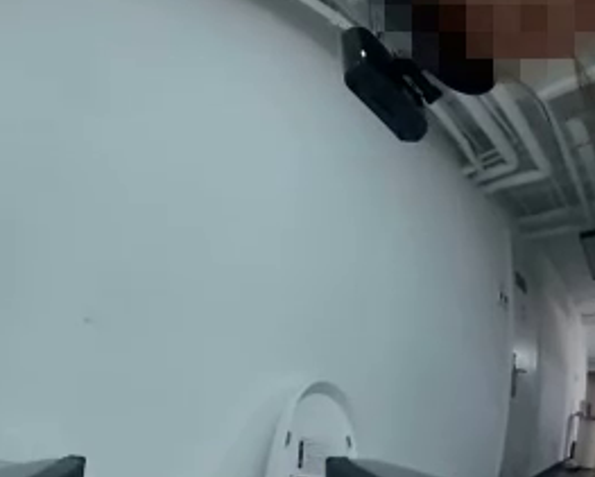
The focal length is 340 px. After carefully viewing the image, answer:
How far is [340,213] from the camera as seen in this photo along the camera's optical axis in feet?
4.42

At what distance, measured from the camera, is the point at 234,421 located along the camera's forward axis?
838 mm

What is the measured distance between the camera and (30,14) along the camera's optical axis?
0.74 metres

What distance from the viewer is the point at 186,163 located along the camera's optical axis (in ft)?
3.13

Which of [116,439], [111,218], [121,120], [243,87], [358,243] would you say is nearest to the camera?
[116,439]

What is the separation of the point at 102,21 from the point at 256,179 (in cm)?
71.1

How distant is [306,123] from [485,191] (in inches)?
70.22

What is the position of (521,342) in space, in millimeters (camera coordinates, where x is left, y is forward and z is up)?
(-1871, 2626, -770)

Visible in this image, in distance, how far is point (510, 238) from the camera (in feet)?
9.34

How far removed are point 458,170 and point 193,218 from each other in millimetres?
2003

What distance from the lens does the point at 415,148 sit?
1.96m

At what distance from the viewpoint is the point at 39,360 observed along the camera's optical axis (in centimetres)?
56.2

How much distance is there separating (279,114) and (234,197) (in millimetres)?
436

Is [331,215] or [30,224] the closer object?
[30,224]

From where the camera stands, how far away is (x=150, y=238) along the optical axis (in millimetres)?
819

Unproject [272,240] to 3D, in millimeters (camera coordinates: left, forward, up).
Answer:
(76, 1087, -6)

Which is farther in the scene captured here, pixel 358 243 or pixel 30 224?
pixel 358 243

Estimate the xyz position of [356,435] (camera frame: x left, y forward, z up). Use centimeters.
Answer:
(-22.0, 103.3, -63.4)

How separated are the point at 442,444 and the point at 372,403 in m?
0.68

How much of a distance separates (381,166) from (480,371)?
4.505ft

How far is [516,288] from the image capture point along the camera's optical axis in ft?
8.95

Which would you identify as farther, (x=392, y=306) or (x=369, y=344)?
(x=392, y=306)

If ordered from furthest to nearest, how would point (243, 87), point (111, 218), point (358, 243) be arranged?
point (358, 243) → point (243, 87) → point (111, 218)
